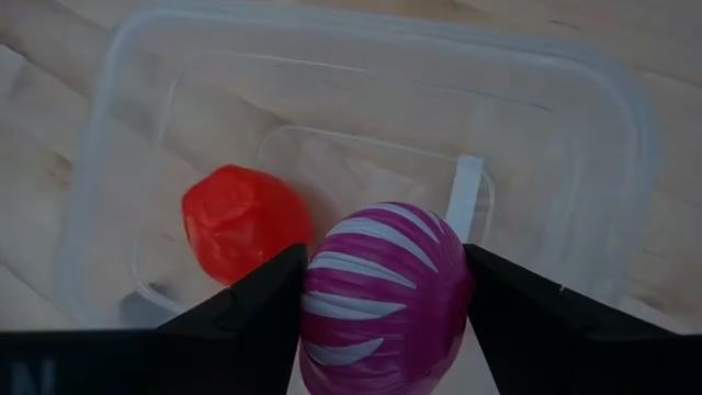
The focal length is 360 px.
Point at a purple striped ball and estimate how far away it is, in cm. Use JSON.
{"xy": [388, 281], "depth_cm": 8.4}
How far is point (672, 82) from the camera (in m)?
0.161
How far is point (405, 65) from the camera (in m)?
0.190
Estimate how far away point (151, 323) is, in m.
0.218
